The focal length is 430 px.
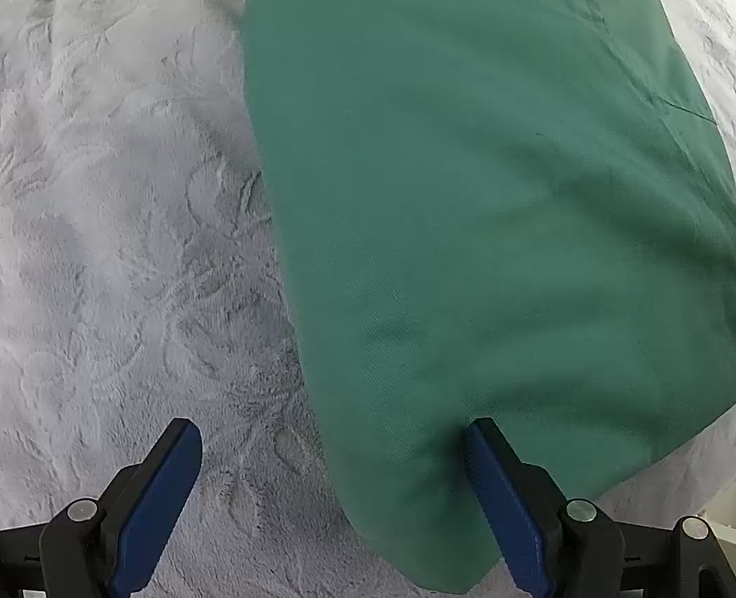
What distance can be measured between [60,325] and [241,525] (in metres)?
0.107

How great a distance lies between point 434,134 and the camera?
0.456 ft

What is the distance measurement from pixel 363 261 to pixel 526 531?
0.287ft

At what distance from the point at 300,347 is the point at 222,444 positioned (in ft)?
0.165

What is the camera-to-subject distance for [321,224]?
0.436ft

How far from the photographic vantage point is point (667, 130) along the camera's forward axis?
0.518 feet

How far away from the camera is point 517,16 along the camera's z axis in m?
0.154

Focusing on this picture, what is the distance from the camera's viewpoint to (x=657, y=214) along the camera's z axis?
0.146 metres

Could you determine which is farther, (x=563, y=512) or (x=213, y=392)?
(x=213, y=392)

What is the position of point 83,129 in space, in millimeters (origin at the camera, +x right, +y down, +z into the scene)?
(-127, -79, 151)

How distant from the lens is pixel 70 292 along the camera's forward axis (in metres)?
0.141

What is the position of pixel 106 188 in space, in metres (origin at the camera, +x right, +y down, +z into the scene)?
(-0.107, -0.047, 0.149)

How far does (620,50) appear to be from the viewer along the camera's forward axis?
16.5 cm

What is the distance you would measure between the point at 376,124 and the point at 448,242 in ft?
0.156

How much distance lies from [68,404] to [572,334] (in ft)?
0.627

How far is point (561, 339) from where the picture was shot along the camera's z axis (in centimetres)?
13.5

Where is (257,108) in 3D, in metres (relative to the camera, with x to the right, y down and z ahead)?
(-0.041, -0.074, 0.149)

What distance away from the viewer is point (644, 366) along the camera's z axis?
13.9 cm

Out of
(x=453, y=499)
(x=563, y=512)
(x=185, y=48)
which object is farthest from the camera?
(x=185, y=48)

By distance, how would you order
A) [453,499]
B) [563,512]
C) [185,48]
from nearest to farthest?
1. [563,512]
2. [453,499]
3. [185,48]

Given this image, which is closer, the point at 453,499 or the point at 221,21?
the point at 453,499

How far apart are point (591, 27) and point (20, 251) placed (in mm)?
292
